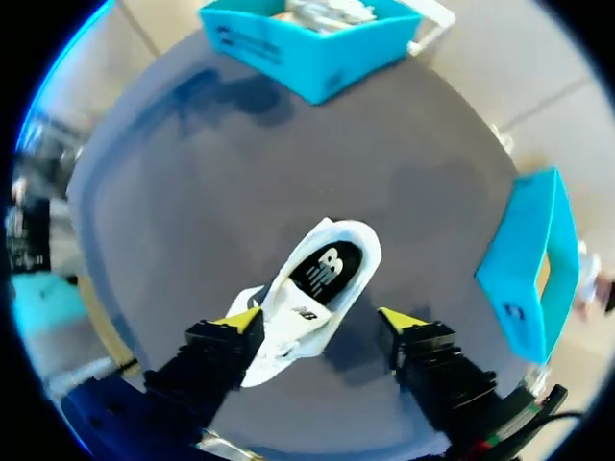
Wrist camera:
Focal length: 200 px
The range from the camera to the point at 285,396 is 26.5 centimeters.
The point at 299,143 and the point at 285,396 sit about 41.7 centimeters from each other.
From the lens, the point at 379,225 is about 28.4 centimeters away.
The point at 299,143 appears at a camera distance of 28.1 centimeters.
The camera's distance to the point at 346,186 comes out to 28.3 centimeters.
As for the point at 409,283 and the point at 337,261, the farther away is the point at 409,283.
The distance from the point at 409,283 to the point at 337,261 is 13.5 centimeters.
